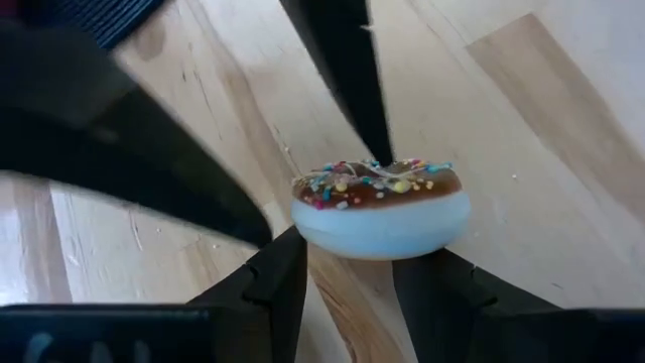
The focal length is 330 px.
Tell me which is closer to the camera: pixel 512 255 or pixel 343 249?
pixel 343 249

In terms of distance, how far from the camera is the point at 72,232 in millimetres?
133

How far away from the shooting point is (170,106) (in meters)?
0.145

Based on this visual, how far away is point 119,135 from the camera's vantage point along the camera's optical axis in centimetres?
6.6

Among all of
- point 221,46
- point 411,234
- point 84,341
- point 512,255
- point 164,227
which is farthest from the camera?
point 221,46

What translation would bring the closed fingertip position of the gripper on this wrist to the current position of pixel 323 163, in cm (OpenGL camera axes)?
(-1.1, 2.7, -1.5)

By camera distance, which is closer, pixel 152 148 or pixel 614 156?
pixel 152 148

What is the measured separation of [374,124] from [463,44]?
0.083 meters

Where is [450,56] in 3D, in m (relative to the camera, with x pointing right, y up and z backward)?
(0.050, 0.051, -0.129)

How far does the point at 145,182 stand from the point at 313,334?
0.073 m

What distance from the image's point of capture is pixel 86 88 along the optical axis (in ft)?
0.224

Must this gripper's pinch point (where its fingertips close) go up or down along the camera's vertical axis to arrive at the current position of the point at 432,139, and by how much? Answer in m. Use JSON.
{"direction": "up", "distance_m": 0.036}

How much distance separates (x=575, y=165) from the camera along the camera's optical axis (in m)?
0.109

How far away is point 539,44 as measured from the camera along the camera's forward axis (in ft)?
0.408

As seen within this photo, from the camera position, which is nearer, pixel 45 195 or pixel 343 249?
pixel 343 249

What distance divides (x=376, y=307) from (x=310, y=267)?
0.025m

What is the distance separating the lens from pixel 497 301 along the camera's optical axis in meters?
0.060

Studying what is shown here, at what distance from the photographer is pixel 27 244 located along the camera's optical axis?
0.135 m

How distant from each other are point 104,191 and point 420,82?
0.366ft

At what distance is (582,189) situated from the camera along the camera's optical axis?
0.350 ft

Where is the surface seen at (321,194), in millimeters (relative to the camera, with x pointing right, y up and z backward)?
(-1, -2, -76)

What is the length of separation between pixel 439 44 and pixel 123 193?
124mm

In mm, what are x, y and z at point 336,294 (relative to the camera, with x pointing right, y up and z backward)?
(4, -37, -109)

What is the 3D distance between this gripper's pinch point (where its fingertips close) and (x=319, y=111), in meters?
0.054

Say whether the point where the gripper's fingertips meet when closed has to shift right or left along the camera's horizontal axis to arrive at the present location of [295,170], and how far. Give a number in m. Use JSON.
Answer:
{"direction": "left", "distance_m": 0.021}

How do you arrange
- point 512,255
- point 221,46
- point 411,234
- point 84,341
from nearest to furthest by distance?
point 84,341 < point 411,234 < point 512,255 < point 221,46
